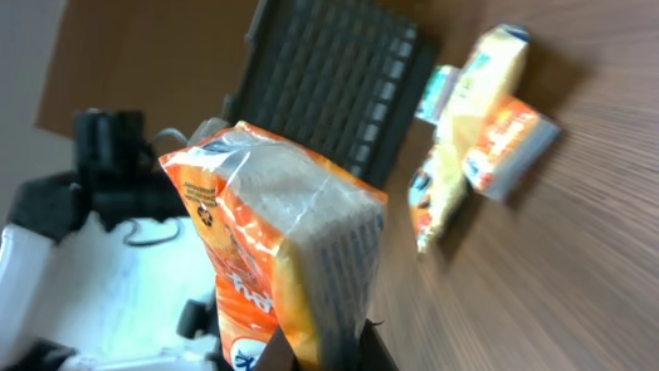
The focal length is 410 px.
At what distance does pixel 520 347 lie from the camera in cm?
26.5

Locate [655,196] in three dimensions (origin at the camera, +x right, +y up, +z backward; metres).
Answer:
(0.169, -0.006, -0.210)

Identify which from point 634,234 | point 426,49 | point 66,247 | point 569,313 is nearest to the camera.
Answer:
point 634,234

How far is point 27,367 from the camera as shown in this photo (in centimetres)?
48.2

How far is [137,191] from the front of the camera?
0.445m

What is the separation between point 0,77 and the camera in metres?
2.287

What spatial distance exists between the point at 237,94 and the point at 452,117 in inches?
14.15

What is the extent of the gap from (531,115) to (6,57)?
2.855 m

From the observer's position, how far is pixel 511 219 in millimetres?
321

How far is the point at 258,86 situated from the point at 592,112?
0.454 metres

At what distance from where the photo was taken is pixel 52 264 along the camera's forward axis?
0.448 m

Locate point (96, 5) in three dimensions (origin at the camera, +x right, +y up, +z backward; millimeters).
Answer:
(-507, 391, -880)

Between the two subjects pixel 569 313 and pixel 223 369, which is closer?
pixel 569 313

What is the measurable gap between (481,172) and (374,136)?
35.3cm

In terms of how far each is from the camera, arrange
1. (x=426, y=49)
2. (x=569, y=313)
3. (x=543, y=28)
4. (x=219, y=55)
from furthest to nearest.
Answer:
(x=219, y=55) > (x=426, y=49) > (x=543, y=28) > (x=569, y=313)

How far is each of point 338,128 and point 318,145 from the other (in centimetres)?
4.1

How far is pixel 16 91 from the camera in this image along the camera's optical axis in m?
2.319

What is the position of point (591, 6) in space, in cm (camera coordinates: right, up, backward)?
(20.2, 13.8, -31.3)

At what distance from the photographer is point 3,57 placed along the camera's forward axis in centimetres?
226.4

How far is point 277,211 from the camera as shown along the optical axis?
2.90 inches

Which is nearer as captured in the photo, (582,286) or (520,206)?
(582,286)

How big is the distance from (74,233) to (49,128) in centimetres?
64.0

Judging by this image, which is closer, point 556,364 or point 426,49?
point 556,364
